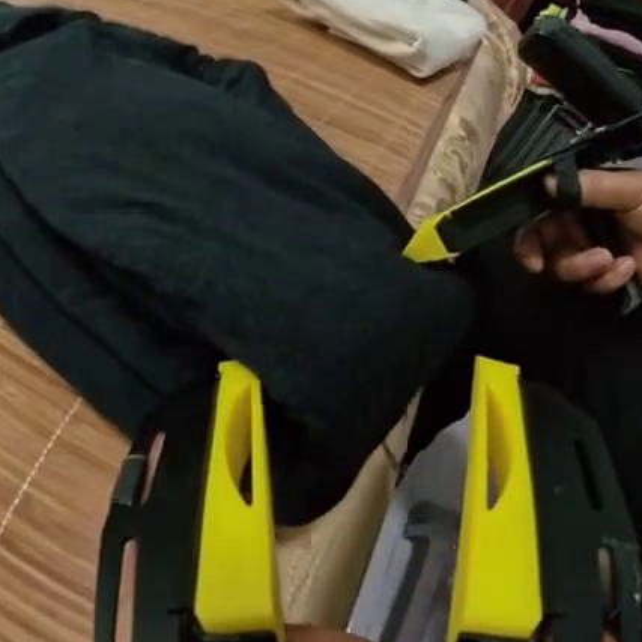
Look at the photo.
Q1. How far off is pixel column 549, row 175 from whoever took this picture?
(a) 4.1 inches (b) 9.0 inches (c) 6.0 inches (d) 13.4 inches
A1. b

Q2. Pixel column 169, row 175 — depth?
(a) 5.9 inches (b) 9.5 inches
A2. b

Q3. Which is the closer of the two, pixel column 405, row 84 or pixel column 200, row 98?
(a) pixel column 200, row 98 (b) pixel column 405, row 84
A3. a

